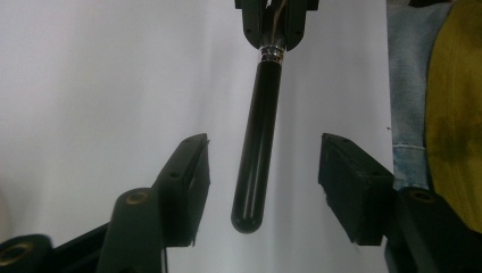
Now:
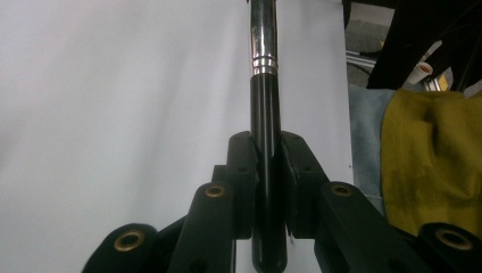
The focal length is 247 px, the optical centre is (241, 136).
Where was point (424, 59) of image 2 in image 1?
out of view
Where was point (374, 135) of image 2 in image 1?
[419, 75]
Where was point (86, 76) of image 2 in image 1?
[92, 67]
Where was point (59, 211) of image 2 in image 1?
[106, 210]
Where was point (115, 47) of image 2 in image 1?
[112, 24]
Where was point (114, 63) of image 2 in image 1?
[115, 44]
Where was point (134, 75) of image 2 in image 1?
[140, 56]
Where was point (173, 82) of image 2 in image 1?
[181, 56]
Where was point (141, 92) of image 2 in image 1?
[151, 75]
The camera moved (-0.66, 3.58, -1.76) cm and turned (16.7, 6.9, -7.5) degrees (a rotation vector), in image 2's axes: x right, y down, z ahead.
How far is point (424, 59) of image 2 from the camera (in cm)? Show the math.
In image 1: out of view, so can't triangulate
Depth by eye ≈ 125.5 cm
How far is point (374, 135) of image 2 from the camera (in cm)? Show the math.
In image 1: (419, 75)
Lens distortion: small
With the camera's turn undone = (419, 75) rotated by (-16.7, -6.9, 7.5) degrees = (376, 170)
Disparity in y = 170 - 135 = 35 px
Pixels from centre = 170 - 136 = 34 px
Depth = (focal length × move down - pixels from centre × move ahead) / disparity = (247 × 3.58 - 34 × (-1.76)) / 35 = (884.26 - (-59.84)) / 35 = 944.1 / 35 = 27.0 cm
